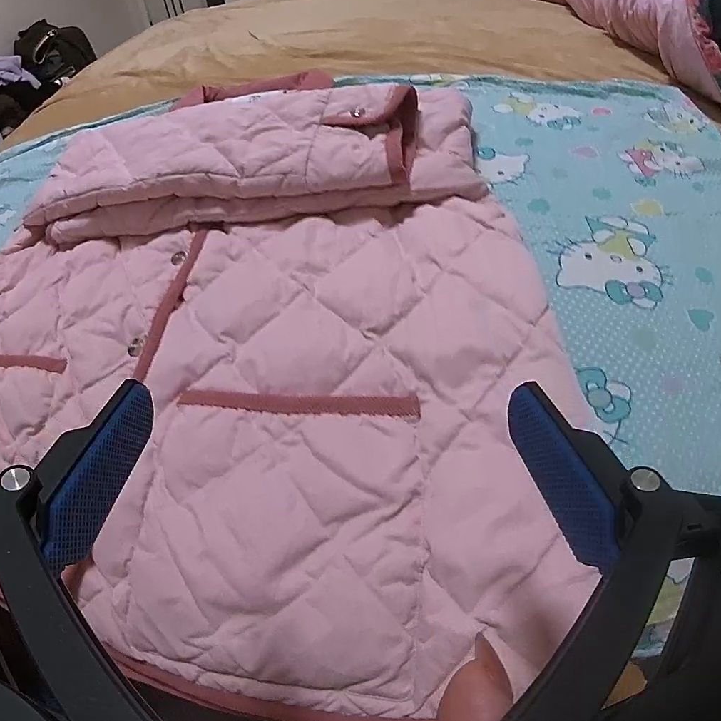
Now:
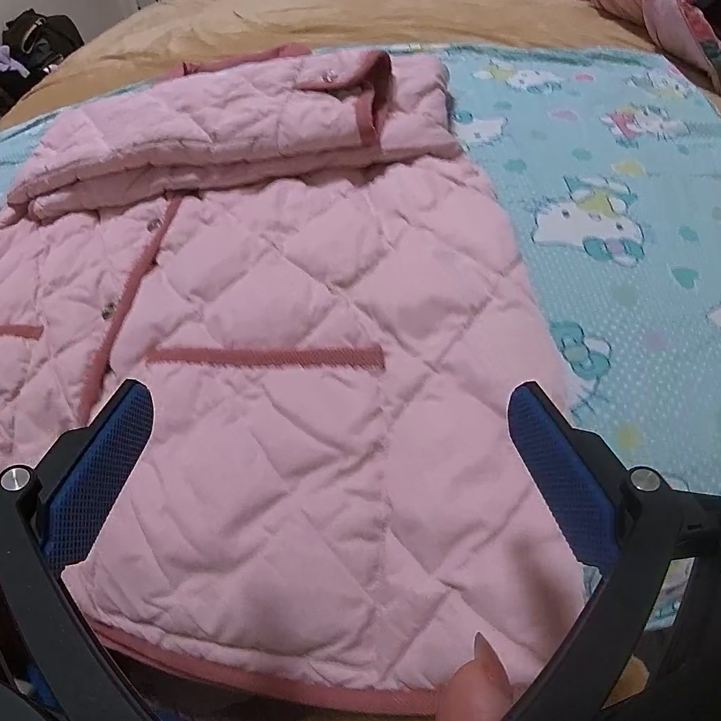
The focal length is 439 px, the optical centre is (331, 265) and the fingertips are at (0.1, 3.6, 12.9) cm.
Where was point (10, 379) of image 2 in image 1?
[33, 413]
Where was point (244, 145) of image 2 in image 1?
[273, 180]
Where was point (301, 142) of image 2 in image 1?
[331, 181]
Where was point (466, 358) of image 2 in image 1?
[499, 407]
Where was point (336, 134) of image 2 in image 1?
[367, 173]
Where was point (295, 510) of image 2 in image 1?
[337, 556]
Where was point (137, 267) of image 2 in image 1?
[163, 302]
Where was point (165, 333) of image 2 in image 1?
[196, 374]
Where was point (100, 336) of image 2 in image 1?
[127, 374]
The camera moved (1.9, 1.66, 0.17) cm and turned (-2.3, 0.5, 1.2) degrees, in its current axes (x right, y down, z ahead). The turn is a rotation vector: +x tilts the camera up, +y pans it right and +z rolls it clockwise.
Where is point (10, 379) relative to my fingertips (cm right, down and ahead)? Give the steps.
Match in image 1: (33, 413)
Lens distortion: too large to triangulate
Depth by eye ≈ 23.9 cm
Right of the camera ≈ -22.5 cm
Down from the camera ≈ 8.0 cm
Offset = (right, down, depth) − fingertips = (-22.5, 8.0, 23.9) − (0.1, 3.6, 12.9) = (-22.6, 4.4, 11.0) cm
Would the fingertips close on that exact spot? no
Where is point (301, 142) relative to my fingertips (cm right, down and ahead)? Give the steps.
Match in image 1: (331, 181)
Lens distortion: small
With the camera's turn undone = (331, 181) rotated by (2.3, -0.5, -1.2) degrees = (325, 163)
Disparity in x = 325 − 301 = 24 px
Pixels from centre = 325 − 331 = -6 px
Depth = (focal length × move right − pixels from centre × move ahead) ÷ disparity = (439 × 1.9 − (-6) × 0.17) ÷ 24 = (834.1 − (-1.02)) ÷ 24 = 835.12 ÷ 24 = 34.8 cm
Right of the camera ≈ -2.5 cm
Down from the camera ≈ -10.0 cm
Offset = (right, down, depth) − fingertips = (-2.5, -10.0, 34.8) − (0.1, 3.6, 12.9) = (-2.6, -13.6, 21.9) cm
Would the fingertips close on that exact spot? no
